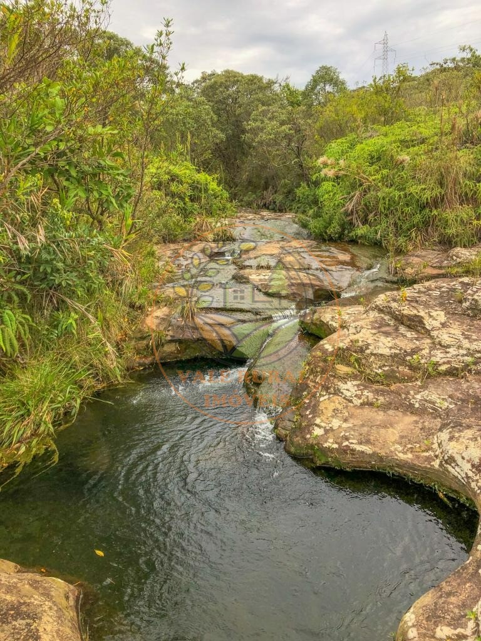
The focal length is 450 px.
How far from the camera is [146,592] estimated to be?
2.80 m

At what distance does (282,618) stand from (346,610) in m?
0.39

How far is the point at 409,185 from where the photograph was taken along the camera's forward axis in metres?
8.36

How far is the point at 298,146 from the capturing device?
13.5 metres

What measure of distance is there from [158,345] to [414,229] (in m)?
5.35

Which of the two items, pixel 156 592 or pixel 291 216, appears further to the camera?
pixel 291 216

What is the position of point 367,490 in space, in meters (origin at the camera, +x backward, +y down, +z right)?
(-3.54, 1.34, 1.01)

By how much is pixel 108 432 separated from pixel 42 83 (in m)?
3.20

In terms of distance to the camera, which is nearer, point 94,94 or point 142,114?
point 94,94

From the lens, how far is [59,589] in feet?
8.46

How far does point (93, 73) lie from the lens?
170 inches

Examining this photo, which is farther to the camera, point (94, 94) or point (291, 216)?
point (291, 216)

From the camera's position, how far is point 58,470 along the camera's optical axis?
3.89 m

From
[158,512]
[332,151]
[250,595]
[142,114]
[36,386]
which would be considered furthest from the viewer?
[332,151]

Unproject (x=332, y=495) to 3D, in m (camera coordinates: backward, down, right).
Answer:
(-3.53, 1.38, 0.72)

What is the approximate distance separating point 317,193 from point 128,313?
6576 millimetres

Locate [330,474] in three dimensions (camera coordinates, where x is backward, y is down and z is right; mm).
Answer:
(-3730, 1284, 749)

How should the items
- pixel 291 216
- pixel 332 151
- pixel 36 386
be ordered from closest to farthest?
pixel 36 386 < pixel 332 151 < pixel 291 216

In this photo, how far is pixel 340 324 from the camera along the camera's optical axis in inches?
211

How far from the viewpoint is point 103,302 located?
5281 mm

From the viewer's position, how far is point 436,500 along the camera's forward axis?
339 centimetres

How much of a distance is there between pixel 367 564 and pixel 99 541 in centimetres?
184

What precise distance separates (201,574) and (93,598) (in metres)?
0.67
